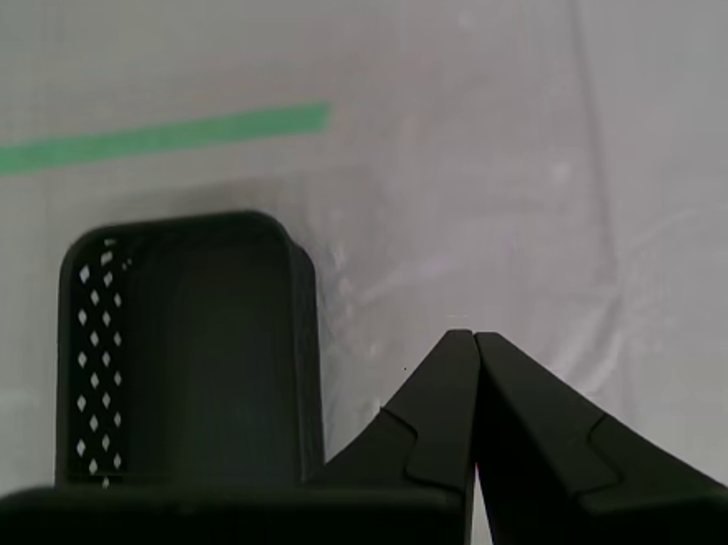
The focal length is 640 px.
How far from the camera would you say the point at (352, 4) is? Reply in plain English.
Its depth is about 16.2 in.
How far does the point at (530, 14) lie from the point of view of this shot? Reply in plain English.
Roughly 15.1 in.
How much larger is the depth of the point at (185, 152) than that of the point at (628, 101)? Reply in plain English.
Roughly 2.4 in.
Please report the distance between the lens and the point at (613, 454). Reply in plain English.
Around 2.5 in.
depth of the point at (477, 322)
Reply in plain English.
It's 14.7 in away.
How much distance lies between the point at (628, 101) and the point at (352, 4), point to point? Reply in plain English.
I get 7.3 in.
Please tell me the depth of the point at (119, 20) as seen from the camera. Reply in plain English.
It's 17.7 in away.
